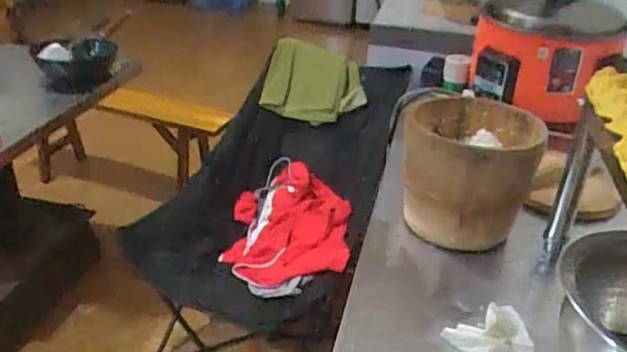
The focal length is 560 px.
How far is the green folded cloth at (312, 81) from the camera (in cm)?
164.7
